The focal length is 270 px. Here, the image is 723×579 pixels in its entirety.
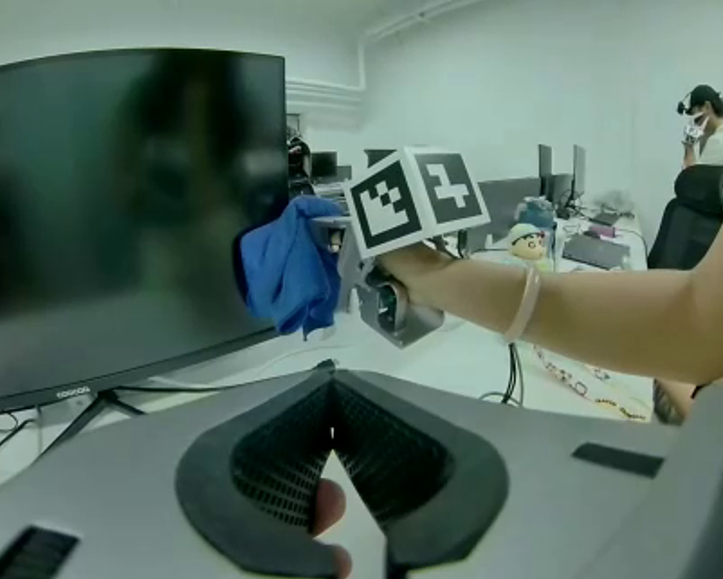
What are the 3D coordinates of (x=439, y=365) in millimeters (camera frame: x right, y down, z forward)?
(132, 131, 467)

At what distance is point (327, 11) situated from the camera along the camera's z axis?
2353 mm

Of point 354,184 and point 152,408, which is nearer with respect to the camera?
point 354,184

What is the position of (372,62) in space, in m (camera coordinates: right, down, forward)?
(0.221, -2.993, 2.862)

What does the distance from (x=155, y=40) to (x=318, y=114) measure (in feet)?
7.338

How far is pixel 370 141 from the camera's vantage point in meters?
3.401

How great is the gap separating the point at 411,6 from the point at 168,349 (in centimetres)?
385.6

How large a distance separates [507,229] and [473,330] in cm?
73.3

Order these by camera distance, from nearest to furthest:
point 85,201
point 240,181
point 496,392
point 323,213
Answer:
point 85,201
point 240,181
point 323,213
point 496,392

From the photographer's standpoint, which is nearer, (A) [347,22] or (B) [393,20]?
(B) [393,20]

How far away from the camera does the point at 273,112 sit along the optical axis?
0.820ft

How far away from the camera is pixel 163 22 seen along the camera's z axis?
1.467 m

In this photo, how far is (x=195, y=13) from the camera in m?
1.602

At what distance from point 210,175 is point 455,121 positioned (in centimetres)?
315.1

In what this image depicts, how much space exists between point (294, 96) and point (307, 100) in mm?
190

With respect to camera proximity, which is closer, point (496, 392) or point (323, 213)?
point (323, 213)

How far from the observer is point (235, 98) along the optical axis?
21.9 centimetres

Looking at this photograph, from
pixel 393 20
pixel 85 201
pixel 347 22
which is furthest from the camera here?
pixel 347 22

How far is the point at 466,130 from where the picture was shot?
8.433ft

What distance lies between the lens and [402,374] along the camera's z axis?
0.450 metres

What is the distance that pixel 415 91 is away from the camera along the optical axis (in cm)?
270.2

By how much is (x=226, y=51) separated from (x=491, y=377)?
575 mm

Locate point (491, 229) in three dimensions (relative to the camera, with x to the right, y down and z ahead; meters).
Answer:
(0.493, -0.211, 0.972)
